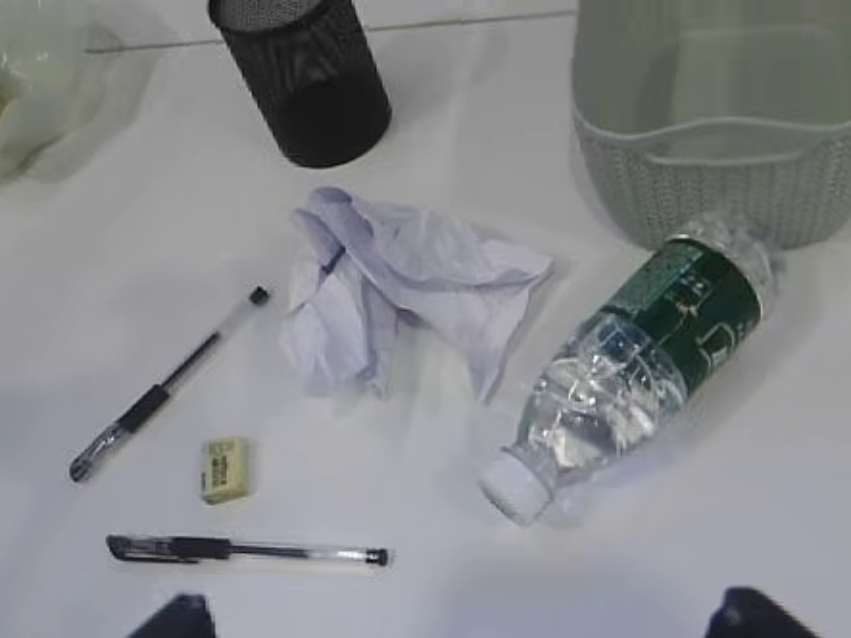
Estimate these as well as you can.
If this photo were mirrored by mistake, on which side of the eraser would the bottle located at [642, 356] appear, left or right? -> left
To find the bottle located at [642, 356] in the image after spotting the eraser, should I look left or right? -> right
